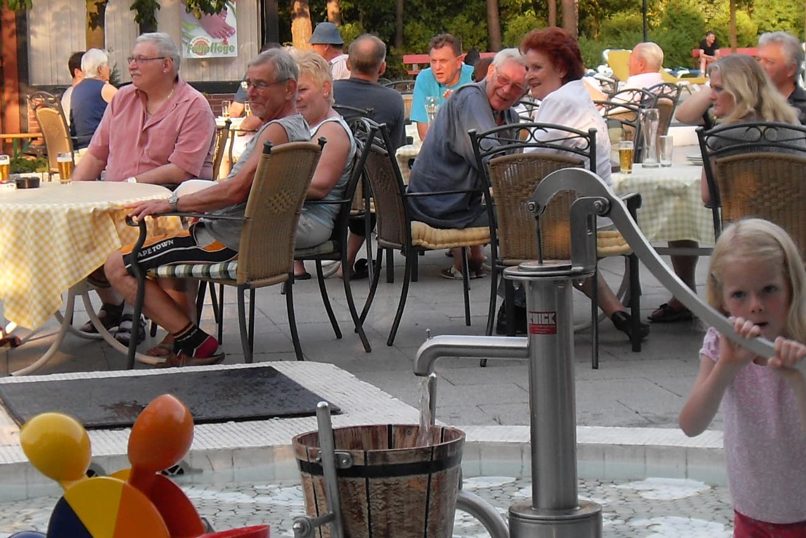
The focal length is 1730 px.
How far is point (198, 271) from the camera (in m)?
7.32
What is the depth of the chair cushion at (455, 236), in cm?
829.7
